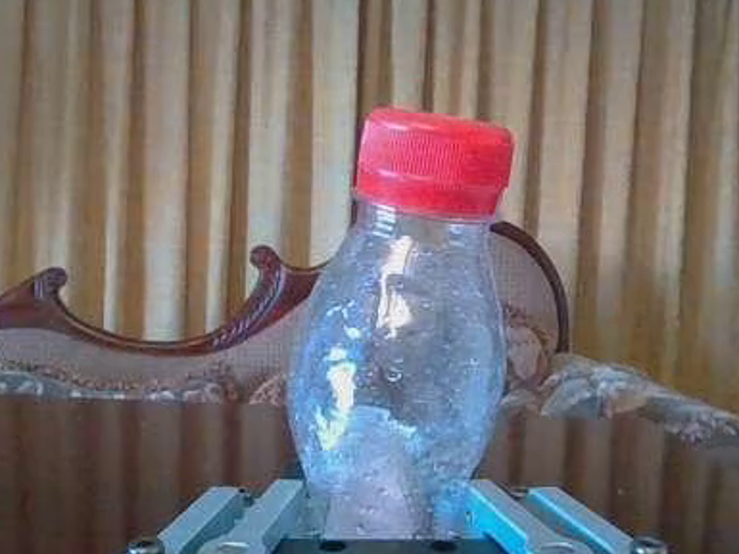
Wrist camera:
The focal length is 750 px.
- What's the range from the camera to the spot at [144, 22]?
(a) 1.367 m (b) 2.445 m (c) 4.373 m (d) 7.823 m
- (b)
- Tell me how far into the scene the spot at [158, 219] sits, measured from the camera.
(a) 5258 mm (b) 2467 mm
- (b)
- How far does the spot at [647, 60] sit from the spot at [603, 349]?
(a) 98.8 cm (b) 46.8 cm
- (a)
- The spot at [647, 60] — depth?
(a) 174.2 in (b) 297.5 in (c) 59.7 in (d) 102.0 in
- (d)
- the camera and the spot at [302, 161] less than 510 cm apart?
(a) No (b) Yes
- (b)
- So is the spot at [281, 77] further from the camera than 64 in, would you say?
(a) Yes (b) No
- (a)
